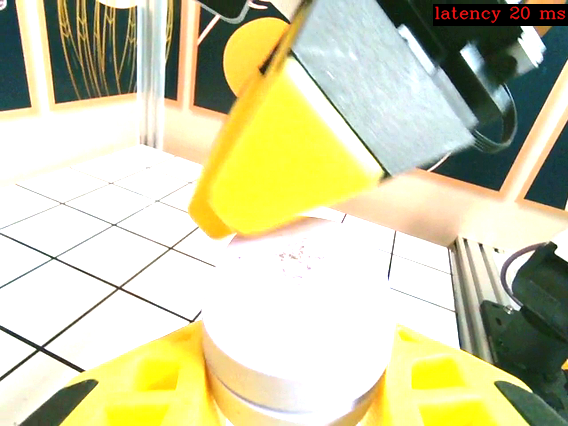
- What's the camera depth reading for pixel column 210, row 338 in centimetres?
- 6.3 cm
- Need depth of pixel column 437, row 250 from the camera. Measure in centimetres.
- 64.1 cm
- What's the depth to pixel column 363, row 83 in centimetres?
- 8.1 cm
